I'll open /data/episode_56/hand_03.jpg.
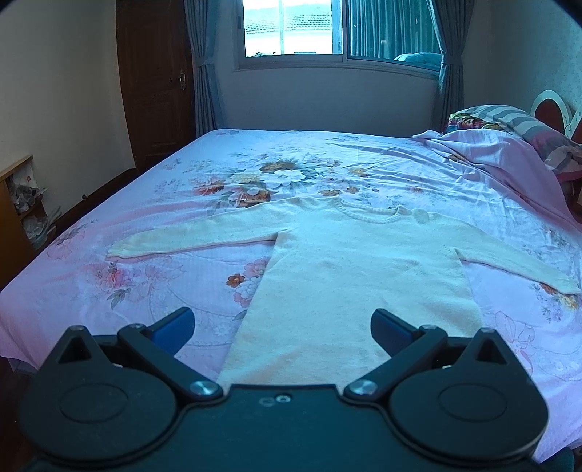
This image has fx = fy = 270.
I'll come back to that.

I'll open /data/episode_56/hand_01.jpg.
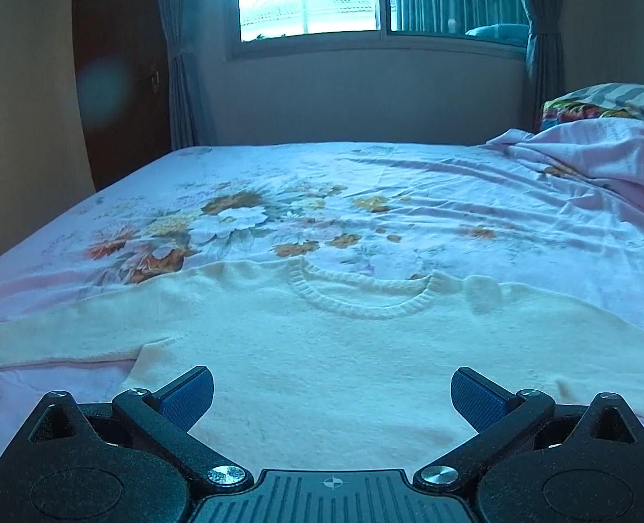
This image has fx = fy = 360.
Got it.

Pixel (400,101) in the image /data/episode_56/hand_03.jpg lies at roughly 1721 mm from the camera.
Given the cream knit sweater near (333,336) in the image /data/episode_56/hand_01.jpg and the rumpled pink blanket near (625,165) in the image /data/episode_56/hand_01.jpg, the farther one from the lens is the rumpled pink blanket.
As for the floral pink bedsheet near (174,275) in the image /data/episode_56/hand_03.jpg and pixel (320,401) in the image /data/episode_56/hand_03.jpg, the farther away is the floral pink bedsheet near (174,275) in the image /data/episode_56/hand_03.jpg.
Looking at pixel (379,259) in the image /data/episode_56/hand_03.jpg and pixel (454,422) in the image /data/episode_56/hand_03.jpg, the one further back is pixel (379,259) in the image /data/episode_56/hand_03.jpg.
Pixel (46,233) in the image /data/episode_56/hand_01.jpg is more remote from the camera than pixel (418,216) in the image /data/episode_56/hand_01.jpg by 98 mm.
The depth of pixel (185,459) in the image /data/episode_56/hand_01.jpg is 59 mm.
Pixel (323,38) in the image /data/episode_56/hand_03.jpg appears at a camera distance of 1696 mm.
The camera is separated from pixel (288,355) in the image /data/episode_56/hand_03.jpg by 324 mm.
